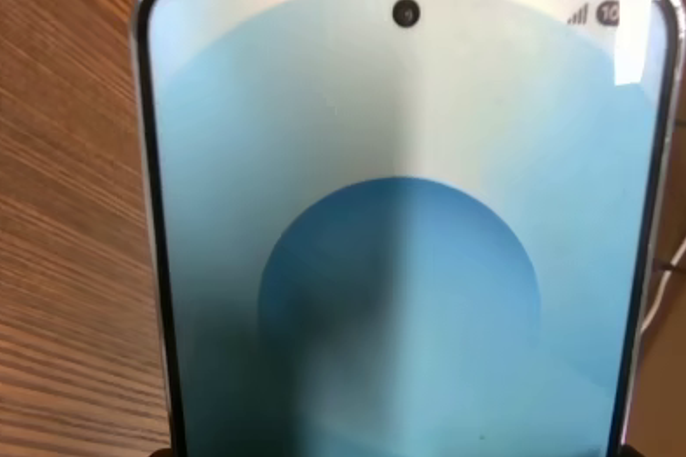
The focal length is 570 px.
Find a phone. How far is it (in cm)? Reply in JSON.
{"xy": [405, 128], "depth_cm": 7.4}
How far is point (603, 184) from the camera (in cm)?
7.6
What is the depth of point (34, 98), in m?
0.204
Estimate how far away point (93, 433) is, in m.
0.268
